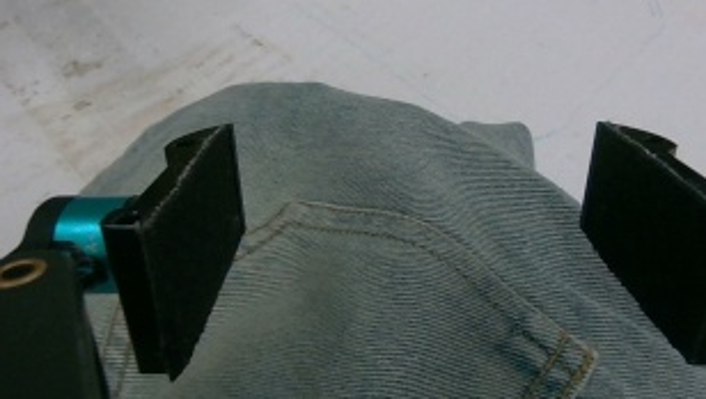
Which is closer: point <173, 1>, point <69, 235>? Point <69, 235>
Depth to point <154, 79>, please. Measure in cm. ~28.1 cm
what is distance between point <154, 79> and point <24, 191>
Measure in cm. ~8.8 cm
camera to point <24, 191> distance pls
Measure in cm. ~24.1 cm
